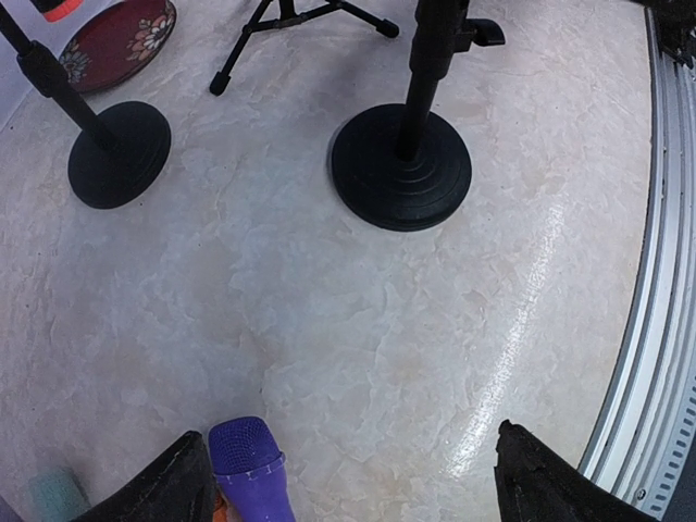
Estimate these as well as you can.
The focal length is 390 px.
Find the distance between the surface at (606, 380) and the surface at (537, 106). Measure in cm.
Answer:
Around 26.1 cm.
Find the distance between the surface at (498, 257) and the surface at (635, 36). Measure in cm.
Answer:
Around 44.6 cm.
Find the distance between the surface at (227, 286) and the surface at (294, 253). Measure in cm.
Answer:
Around 5.5 cm.
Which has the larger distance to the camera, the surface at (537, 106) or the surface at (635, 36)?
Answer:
The surface at (635, 36) is the more distant one.
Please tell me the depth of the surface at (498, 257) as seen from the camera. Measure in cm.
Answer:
Looks like 28.5 cm.
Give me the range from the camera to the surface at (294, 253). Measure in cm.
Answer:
28.3 cm from the camera.
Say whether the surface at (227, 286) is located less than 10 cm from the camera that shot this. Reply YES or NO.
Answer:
NO
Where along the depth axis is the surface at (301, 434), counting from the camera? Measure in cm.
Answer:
It's 24.9 cm away.
